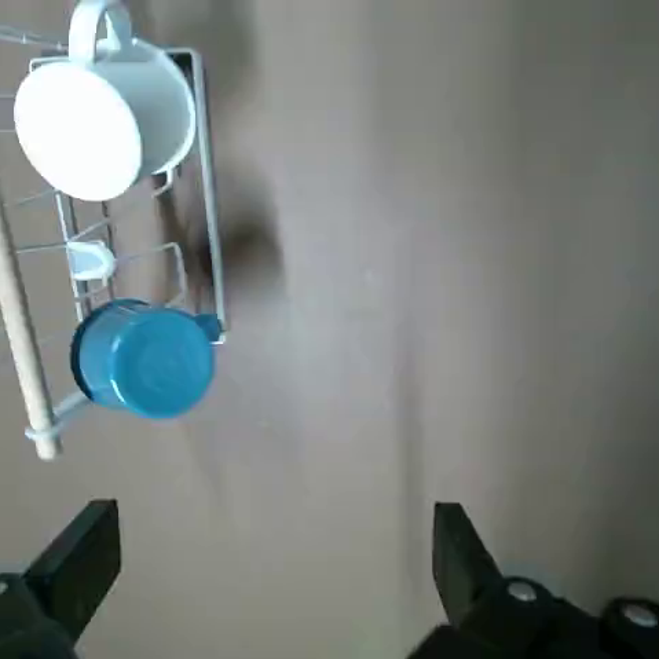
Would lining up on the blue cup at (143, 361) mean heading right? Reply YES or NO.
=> NO
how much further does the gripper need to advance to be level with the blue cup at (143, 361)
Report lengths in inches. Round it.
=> 6 in
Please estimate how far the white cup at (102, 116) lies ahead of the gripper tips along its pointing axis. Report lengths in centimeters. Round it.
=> 11 cm
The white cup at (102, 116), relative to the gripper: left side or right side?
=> Left
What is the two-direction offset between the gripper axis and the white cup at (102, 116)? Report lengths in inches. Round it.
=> Left by 4 in, up by 6 in
